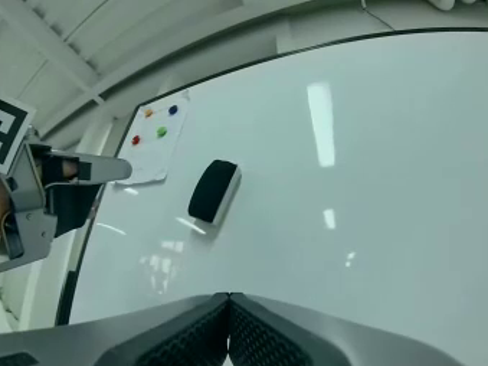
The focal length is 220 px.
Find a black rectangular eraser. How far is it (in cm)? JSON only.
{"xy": [209, 202], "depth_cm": 35.0}
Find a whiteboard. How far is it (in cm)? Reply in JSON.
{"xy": [418, 254], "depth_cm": 21.1}
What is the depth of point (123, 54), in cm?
162.9
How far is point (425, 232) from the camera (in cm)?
21.7
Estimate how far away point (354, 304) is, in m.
0.219
